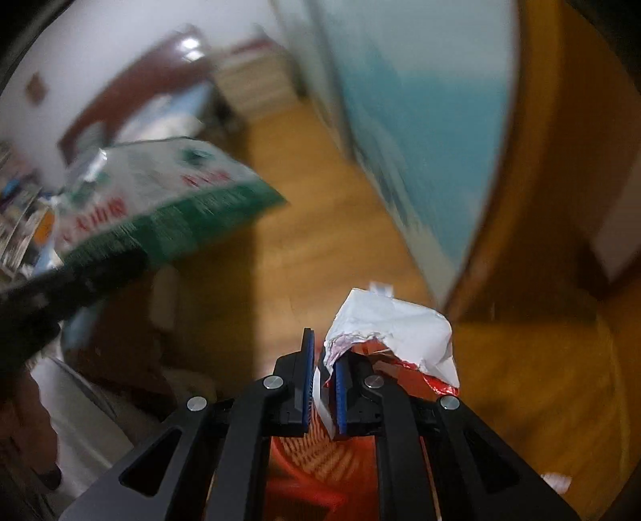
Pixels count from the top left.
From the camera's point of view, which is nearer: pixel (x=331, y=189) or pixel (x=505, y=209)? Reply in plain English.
Between pixel (x=331, y=189) and pixel (x=505, y=209), the one closer to the camera is pixel (x=505, y=209).
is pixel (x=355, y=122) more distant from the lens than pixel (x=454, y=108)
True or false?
True.
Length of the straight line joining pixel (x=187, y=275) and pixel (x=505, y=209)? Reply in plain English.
The 3D distance between pixel (x=187, y=275) and pixel (x=505, y=209) comes to 104 cm.
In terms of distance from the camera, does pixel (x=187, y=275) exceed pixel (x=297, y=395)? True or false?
True.
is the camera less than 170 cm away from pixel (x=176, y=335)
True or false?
True.
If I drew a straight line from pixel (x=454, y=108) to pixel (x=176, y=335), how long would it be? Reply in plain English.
The distance of pixel (x=454, y=108) from pixel (x=176, y=335) is about 100 cm.
